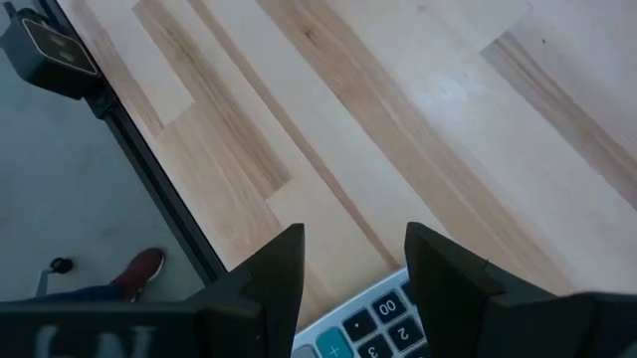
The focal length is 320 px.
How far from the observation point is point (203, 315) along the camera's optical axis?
0.039 meters

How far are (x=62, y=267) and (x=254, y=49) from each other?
57.62 inches

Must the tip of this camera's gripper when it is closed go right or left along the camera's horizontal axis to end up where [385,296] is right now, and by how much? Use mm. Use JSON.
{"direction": "right", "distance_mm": 29}

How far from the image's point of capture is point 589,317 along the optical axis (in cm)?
3.9

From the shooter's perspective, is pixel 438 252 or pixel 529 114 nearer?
pixel 438 252

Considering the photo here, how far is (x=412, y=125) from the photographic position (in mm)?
217

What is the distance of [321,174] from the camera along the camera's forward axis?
228mm

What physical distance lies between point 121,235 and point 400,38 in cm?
137.9

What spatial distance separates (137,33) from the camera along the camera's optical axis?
0.277 metres

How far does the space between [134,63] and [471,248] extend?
0.301 meters

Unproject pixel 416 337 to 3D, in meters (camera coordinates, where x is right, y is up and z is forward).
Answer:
(0.056, -0.092, 0.187)

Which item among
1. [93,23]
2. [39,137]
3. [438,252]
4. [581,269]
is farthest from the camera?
[39,137]

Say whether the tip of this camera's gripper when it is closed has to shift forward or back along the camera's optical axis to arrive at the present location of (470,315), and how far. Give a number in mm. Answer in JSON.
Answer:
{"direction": "back", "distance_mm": 44}

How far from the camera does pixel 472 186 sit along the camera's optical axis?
8.06 inches

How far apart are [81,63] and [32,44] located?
32 millimetres

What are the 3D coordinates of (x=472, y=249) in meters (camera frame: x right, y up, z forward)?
(0.095, -0.043, 0.202)

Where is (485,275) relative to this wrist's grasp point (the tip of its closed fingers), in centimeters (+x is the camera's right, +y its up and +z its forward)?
(2.4, -0.2, -4.2)

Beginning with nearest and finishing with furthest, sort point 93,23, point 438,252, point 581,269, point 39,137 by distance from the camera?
point 438,252 < point 581,269 < point 93,23 < point 39,137

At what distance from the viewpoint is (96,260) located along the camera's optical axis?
1.281 m

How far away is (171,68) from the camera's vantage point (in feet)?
0.871

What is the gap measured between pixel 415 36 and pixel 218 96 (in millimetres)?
153

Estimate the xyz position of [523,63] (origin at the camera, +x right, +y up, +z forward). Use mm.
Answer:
(129, 75, 204)

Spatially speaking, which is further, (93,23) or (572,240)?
(93,23)

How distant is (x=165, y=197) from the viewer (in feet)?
0.834

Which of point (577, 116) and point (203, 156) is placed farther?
point (203, 156)

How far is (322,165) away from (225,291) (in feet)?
0.560

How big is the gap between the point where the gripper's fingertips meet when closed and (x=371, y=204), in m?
0.112
